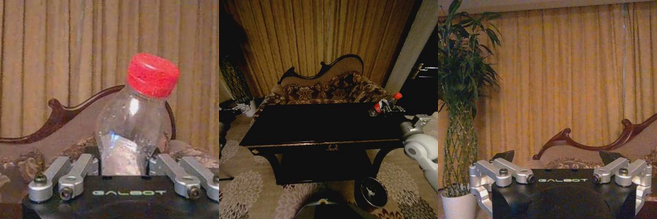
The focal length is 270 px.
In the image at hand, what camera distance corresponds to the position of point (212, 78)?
7.832 ft

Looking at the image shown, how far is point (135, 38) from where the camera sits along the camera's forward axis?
2297mm

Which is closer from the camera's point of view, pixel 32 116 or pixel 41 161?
pixel 41 161

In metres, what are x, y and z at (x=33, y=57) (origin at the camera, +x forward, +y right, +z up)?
(2.209, -0.634, 0.441)

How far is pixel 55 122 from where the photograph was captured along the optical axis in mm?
1769

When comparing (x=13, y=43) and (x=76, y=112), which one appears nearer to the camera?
(x=76, y=112)

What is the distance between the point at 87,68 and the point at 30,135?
781mm

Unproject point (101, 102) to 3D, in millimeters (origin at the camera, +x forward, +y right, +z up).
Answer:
(1726, -51, 44)

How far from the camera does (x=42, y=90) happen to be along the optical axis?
7.369 feet

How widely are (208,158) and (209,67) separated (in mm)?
1289

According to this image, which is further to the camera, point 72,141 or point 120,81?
point 120,81

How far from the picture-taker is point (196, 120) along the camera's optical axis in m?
2.42

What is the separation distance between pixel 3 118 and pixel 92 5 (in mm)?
1218

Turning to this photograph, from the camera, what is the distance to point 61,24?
2193 mm

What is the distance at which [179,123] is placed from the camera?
2404 millimetres

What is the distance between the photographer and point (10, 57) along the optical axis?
2.19 meters

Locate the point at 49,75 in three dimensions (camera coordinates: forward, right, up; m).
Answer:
(2.232, -0.510, 0.287)

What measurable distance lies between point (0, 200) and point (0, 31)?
1377 millimetres

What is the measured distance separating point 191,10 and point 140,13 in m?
0.46

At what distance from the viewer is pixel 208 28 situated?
2.36 meters

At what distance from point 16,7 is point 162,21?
4.107 feet
